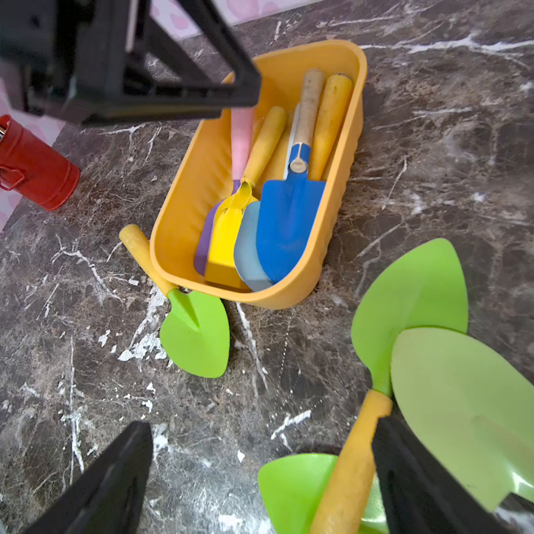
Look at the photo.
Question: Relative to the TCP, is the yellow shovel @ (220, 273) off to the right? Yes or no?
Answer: no

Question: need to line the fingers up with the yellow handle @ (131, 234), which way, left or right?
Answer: Hmm, left.

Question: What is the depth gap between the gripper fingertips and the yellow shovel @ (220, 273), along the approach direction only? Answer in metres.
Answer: 0.204 metres or so.

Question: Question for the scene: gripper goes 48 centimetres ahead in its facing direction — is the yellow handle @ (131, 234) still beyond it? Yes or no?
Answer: no

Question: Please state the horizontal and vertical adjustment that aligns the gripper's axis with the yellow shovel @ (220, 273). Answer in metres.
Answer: To center the yellow shovel @ (220, 273) on the tool axis, the gripper moves 0.038 metres to the left and 0.051 metres down.

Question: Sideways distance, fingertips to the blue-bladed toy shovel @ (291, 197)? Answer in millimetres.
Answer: I'd say 29 millimetres to the right.

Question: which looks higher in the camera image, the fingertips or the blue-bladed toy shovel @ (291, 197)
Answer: The blue-bladed toy shovel @ (291, 197) is higher in the camera image.

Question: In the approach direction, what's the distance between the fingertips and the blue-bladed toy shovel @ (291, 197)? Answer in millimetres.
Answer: Around 203 millimetres forward.

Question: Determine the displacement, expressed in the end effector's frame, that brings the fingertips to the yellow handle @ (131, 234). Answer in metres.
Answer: Move the gripper 0.148 metres to the left, 0.035 metres down and 0.262 metres forward.

